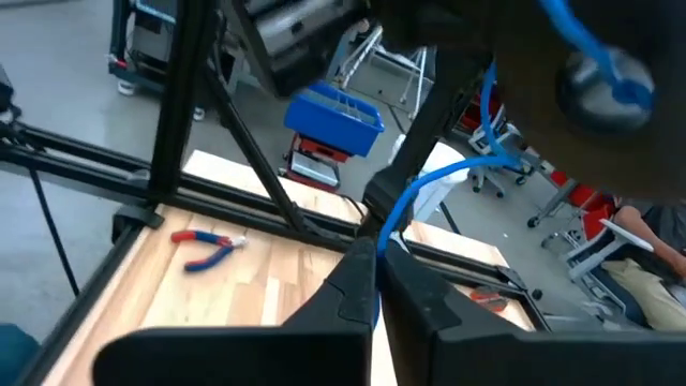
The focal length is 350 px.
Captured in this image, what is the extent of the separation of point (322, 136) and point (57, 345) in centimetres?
174.5

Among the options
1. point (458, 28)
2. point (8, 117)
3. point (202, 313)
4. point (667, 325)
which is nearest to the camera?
point (458, 28)

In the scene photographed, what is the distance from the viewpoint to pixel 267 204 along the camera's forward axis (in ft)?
2.00

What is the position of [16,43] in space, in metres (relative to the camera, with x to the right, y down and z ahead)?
(-1.993, -0.919, 2.093)

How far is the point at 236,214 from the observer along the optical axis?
56.1 cm

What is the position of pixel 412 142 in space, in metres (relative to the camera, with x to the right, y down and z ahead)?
(0.103, -0.081, 0.532)

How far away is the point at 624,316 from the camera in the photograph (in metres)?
1.68

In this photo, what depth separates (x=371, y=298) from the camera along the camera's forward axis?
6.8cm

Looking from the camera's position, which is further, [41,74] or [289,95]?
[41,74]

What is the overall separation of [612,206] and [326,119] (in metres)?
2.36

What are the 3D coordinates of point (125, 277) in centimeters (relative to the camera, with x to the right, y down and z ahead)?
(-26.4, 9.9, 41.5)

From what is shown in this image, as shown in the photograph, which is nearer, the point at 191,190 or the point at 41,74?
the point at 191,190

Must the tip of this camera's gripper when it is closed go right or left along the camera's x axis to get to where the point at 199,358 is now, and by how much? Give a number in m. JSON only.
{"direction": "left", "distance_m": 0.025}

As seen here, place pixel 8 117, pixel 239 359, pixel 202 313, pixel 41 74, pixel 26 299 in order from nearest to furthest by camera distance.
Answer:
pixel 239 359, pixel 202 313, pixel 8 117, pixel 26 299, pixel 41 74

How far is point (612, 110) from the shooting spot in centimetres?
8.7

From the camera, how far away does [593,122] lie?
0.09 m

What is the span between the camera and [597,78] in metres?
0.09

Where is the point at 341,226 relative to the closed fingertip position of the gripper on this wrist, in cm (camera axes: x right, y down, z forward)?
(-1.7, 4.1, 54.0)

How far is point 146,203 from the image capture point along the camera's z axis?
20.45 inches

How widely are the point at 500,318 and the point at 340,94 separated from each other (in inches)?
88.22

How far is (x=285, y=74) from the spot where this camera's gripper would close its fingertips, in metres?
0.08

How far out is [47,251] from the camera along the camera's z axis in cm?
116.1

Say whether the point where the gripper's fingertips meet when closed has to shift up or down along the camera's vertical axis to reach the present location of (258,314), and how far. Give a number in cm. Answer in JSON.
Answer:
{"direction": "down", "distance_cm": 13.7}

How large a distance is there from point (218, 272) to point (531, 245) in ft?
9.98

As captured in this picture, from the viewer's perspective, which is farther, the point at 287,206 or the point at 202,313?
the point at 287,206

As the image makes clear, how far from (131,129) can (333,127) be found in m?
1.11

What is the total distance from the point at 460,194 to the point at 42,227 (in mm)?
2916
